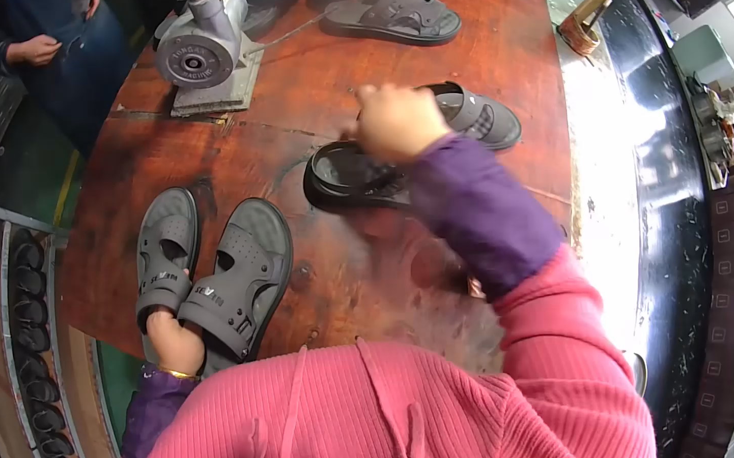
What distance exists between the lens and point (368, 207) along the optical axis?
1.438ft

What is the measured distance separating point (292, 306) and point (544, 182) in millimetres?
458

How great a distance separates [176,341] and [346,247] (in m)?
0.258

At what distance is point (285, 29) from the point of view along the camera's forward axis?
475mm

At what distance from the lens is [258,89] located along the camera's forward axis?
1.500 feet

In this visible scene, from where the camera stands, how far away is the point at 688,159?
65.3 cm

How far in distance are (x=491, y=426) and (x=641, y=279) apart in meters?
0.676

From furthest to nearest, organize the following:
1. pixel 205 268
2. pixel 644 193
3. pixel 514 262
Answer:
pixel 644 193 > pixel 205 268 > pixel 514 262

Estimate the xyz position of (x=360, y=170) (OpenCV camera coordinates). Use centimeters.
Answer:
(-1.0, -8.0, 42.1)

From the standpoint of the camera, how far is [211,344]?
35.8cm

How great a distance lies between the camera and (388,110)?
0.304 meters

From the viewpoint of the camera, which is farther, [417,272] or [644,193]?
[644,193]

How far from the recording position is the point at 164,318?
294 mm

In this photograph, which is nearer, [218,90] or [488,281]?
[488,281]

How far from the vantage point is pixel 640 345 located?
485 millimetres

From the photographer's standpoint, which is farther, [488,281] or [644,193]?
[644,193]

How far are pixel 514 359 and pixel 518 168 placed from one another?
0.351 metres

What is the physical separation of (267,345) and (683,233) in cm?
111.2

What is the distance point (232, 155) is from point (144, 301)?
241 mm

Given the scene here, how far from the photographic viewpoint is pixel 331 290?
0.418 m

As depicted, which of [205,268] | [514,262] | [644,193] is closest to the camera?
[514,262]

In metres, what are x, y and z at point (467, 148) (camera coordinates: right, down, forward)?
(0.092, -0.076, 0.275)

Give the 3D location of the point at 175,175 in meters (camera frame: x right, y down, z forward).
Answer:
(-0.296, -0.086, 0.412)
